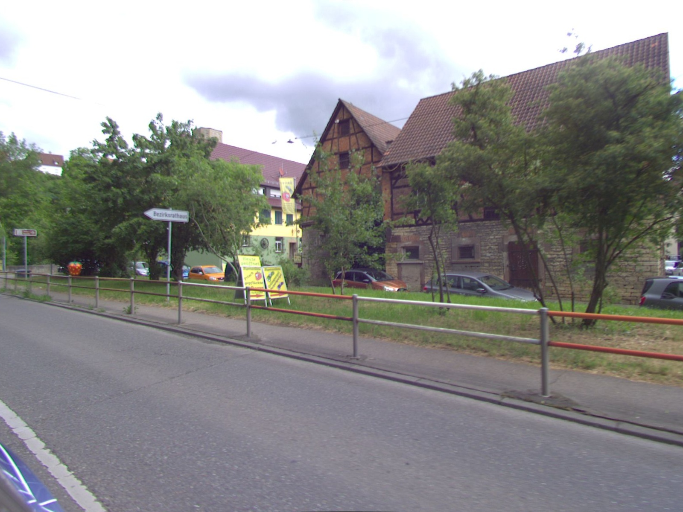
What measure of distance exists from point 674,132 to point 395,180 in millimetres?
17748

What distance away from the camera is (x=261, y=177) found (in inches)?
654

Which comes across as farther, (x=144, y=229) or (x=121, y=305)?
(x=144, y=229)

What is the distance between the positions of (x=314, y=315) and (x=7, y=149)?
6710 centimetres

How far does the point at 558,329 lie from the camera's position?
721 cm

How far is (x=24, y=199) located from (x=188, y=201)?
165ft

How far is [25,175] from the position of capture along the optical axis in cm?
6070

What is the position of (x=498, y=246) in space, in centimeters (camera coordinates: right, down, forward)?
(715, -41, 1921)

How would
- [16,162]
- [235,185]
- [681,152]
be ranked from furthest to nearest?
1. [16,162]
2. [235,185]
3. [681,152]

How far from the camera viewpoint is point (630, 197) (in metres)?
5.43

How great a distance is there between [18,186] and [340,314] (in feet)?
222

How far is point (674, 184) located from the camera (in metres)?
5.30

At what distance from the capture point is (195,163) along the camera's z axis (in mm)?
14653

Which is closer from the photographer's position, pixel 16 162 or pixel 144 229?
pixel 144 229

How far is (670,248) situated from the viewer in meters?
6.48

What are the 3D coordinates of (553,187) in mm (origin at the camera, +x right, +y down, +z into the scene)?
(3001, -947, 5946)

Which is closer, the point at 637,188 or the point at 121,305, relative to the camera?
the point at 637,188

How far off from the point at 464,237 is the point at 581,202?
1429cm

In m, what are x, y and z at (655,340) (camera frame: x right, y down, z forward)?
(4.78, 1.25, 6.40)

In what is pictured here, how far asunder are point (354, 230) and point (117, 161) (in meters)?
12.5

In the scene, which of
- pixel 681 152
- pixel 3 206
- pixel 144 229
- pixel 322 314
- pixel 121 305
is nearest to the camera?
pixel 681 152

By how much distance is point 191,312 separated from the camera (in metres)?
11.1

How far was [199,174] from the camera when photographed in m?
16.3
